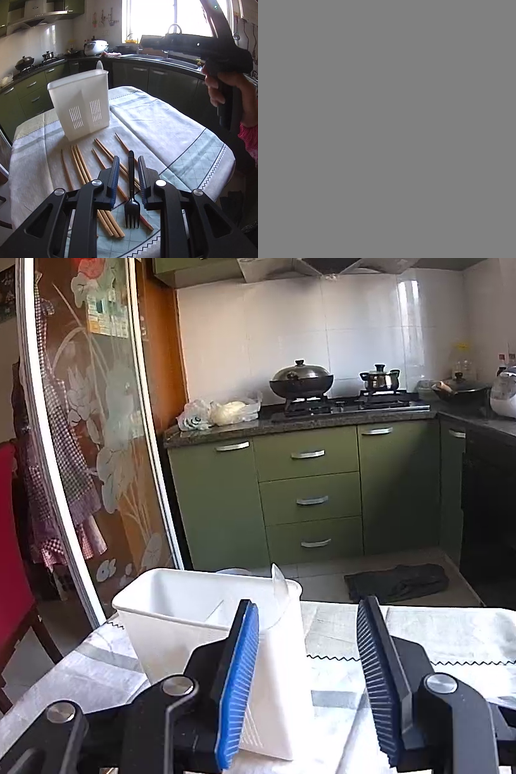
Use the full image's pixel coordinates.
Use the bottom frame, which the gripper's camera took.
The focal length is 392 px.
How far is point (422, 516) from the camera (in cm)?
188.2
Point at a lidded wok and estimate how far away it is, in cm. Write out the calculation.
Location: (301, 380)
Endpoints: (269, 383), (333, 376)
Size in pixels = √((333 - 269)² + (383 - 376)²) = 64 px
Physical size ≈ 31.6 cm
Distance from the camera = focal length · physical size / size in pixels = 392 · 31.6 / 64 = 193.6 cm
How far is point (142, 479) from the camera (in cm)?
148.6
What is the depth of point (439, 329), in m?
2.045
